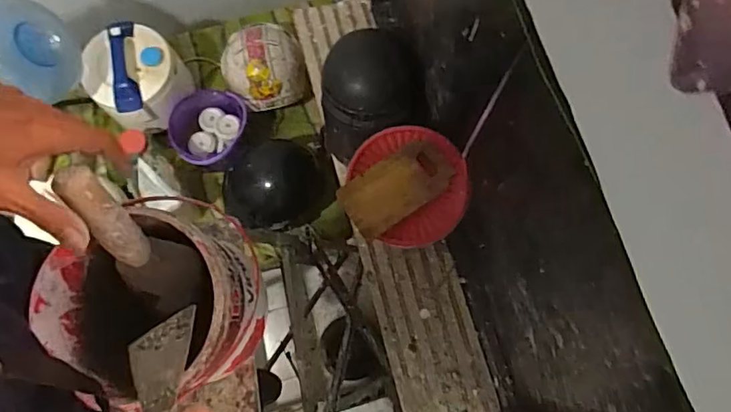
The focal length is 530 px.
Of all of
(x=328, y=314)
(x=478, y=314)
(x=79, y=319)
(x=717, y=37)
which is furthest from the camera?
(x=328, y=314)

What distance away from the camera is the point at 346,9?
1.553m

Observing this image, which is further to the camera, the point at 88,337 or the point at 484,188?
the point at 484,188

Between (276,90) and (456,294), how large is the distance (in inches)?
31.07

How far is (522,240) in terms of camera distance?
0.962 meters

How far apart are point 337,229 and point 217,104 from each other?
1.761ft

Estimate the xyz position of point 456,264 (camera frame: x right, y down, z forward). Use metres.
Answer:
(0.230, 0.149, 1.344)

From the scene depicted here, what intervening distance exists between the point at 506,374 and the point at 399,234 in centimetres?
45.6

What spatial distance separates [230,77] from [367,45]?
1.837ft

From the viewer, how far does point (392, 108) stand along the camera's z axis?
1.223 meters

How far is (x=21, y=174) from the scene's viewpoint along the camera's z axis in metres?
0.387

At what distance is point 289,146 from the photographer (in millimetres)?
1591

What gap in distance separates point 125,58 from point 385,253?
0.936 metres

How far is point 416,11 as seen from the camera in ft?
4.355

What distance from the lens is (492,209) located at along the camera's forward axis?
103.3 cm

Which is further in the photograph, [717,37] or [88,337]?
[88,337]

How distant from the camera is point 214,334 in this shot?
1.576ft

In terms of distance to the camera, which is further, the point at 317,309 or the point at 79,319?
the point at 317,309

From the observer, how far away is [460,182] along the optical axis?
1.139 meters

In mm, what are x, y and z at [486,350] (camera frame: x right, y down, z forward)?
(295, 351, 1289)

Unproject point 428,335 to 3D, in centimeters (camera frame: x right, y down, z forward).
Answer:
(16.0, 32.8, 134.1)

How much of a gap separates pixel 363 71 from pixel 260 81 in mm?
461

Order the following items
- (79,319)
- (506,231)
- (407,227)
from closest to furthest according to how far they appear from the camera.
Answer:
(79,319), (506,231), (407,227)
